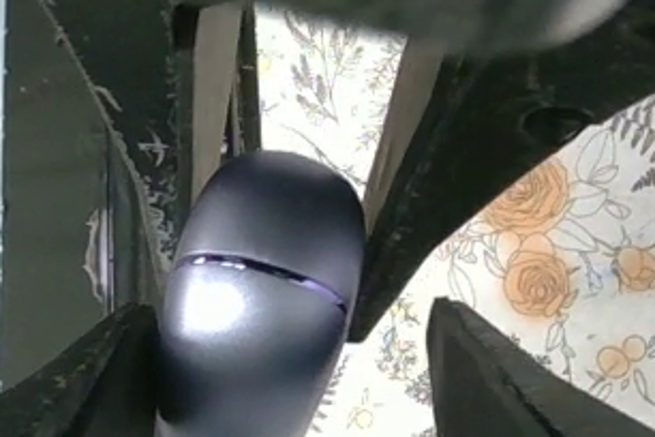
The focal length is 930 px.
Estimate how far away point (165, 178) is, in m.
0.140
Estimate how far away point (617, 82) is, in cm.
9.8
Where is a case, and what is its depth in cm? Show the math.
Pixel: (253, 311)
Endpoints: (162, 286), (343, 346)
Span in pixels = sqrt((343 - 162)^2 + (346 - 286)^2) = 191 px
Real span: about 2.7 cm
Distance = focal length * real span / span in pixels = 930 * 2.7 / 191 = 13.1 cm
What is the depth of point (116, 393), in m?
0.116
